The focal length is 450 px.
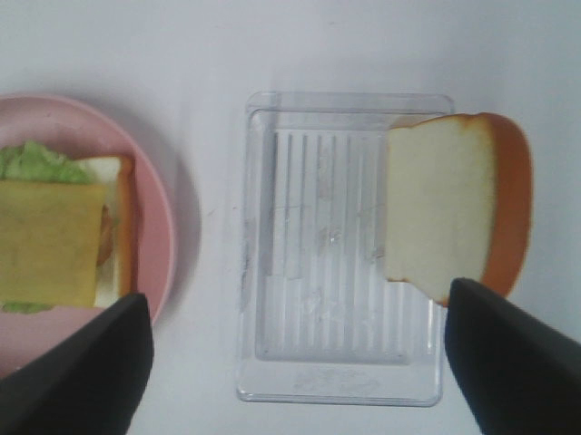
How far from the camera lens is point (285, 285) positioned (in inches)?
13.42

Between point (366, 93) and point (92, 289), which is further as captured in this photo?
point (366, 93)

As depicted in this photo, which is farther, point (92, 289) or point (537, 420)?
point (92, 289)

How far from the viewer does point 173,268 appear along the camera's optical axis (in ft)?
1.059

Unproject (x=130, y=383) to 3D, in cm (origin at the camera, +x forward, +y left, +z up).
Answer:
(10.6, 3.7, -4.2)

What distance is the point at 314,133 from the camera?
340mm

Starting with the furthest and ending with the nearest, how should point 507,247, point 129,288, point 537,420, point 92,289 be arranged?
1. point 129,288
2. point 92,289
3. point 507,247
4. point 537,420

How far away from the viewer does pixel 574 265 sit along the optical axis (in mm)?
343

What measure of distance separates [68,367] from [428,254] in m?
0.216

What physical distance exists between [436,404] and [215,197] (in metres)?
0.228

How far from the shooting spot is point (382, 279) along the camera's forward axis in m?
0.345

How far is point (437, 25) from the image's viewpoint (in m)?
0.334

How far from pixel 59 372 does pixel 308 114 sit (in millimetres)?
280

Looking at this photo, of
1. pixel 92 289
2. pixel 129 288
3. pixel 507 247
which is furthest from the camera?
pixel 129 288

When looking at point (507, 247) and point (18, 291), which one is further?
point (18, 291)

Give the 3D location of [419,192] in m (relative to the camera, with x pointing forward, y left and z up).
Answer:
(0.278, -0.079, 0.005)

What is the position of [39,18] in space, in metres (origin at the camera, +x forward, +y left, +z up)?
(0.339, 0.185, 0.135)

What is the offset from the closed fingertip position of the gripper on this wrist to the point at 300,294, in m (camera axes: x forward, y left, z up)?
(0.221, -0.007, -0.040)

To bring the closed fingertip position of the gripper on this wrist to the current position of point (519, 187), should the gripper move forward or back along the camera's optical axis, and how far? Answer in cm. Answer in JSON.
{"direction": "forward", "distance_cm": 8.3}

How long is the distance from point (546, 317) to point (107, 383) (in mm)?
343

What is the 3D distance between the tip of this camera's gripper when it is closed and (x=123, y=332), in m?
0.042

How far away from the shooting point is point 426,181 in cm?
26.9

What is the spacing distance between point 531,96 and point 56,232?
349 mm

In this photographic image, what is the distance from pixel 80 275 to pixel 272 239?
133 mm

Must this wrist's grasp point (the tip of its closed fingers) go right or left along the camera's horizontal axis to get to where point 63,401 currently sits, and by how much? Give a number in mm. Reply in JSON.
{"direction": "left", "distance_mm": 39}

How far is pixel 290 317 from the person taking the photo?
0.339m

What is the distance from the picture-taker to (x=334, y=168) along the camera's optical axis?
0.343 meters
